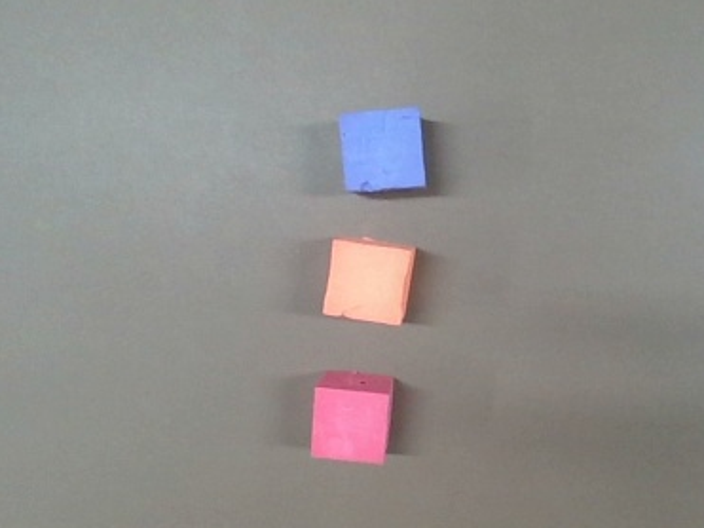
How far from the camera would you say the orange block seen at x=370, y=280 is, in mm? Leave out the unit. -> 576
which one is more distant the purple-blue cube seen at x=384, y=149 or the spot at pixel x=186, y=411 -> spot at pixel x=186, y=411
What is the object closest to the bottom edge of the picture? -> A pink cube
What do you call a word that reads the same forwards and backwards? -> A palindrome
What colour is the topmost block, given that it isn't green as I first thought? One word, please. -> Blue
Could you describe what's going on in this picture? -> Three small cubes sit in a roughly vertical line on a plain grey surface. From top to bottom they are blue, orange and pink. Nothing else is on the surface around them.
